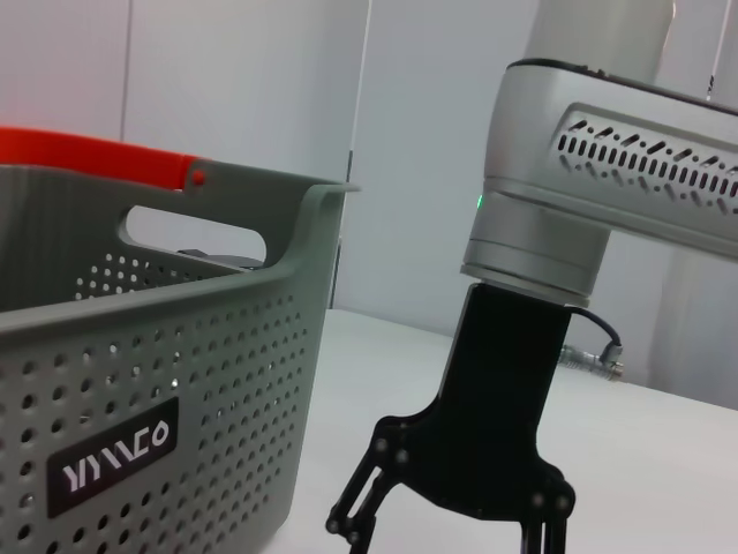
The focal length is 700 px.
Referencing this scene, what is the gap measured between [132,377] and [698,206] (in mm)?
194

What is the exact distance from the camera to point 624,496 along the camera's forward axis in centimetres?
49.0

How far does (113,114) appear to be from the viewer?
0.548 m

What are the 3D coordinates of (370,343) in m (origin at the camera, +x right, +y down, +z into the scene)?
(0.010, 0.068, 0.776)

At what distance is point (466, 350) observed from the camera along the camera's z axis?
10.65 inches

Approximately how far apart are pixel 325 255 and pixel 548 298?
0.131m

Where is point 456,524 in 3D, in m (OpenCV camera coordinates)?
(0.057, 0.145, 0.423)

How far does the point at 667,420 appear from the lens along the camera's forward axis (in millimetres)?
660

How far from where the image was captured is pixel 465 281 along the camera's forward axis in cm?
85.8

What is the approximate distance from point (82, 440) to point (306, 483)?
0.803 feet

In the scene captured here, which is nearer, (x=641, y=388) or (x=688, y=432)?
(x=688, y=432)

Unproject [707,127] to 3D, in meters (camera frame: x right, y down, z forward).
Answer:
(0.111, -0.050, 0.229)

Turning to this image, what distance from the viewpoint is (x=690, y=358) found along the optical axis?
0.778 meters

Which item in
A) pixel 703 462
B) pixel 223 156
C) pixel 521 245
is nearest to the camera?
pixel 521 245

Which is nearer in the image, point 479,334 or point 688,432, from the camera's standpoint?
point 479,334

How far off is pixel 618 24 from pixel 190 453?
0.222 meters

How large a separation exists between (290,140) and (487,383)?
1.832ft

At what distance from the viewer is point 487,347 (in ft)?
0.880

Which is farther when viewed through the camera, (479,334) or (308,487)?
(308,487)

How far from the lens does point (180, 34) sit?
0.600 metres

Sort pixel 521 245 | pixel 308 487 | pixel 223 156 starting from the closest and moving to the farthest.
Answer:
pixel 521 245, pixel 308 487, pixel 223 156

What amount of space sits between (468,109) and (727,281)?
1.119 feet

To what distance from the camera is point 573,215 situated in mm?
243
